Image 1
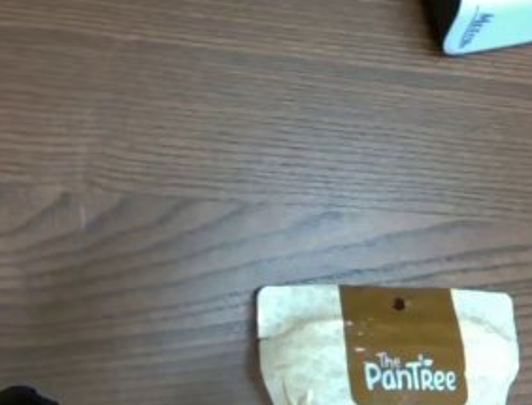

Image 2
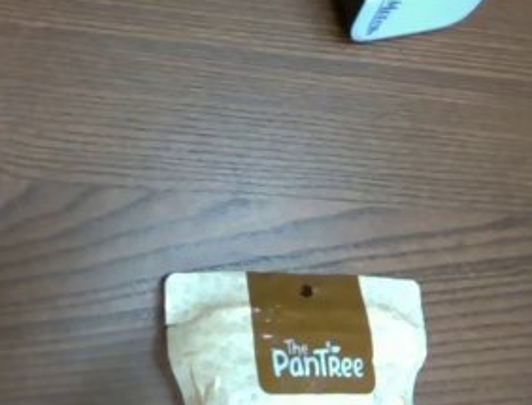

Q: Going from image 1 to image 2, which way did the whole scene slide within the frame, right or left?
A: left
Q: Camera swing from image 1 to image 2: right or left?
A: right
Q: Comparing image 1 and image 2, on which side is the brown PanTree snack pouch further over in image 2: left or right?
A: left
